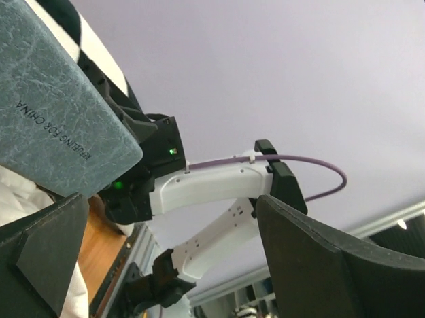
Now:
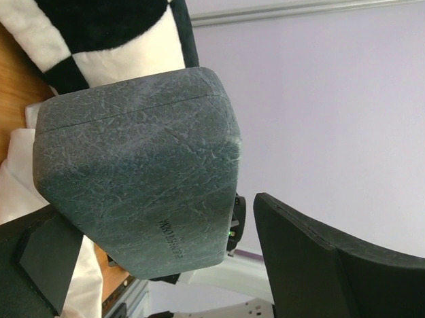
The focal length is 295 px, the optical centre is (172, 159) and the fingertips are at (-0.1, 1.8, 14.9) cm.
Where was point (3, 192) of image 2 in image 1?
out of view
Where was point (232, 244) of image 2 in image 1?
[180, 162]
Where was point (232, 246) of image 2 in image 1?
[183, 164]
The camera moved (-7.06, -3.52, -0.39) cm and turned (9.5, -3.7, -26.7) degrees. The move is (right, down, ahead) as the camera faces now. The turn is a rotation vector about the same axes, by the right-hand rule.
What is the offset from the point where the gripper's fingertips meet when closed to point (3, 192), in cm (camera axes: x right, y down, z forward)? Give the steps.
Match in image 1: out of view, so can't triangulate
Estimated depth ≈ 31.3 cm
Right of the camera ≈ -18.2 cm
Down from the camera ≈ 3.6 cm
Offset = (right, down, depth) − fingertips = (-18.2, 3.6, 31.3) − (-0.1, 1.8, 14.9) = (-18.1, 1.8, 16.4) cm
If I closed now, would that point be between the fingertips? no
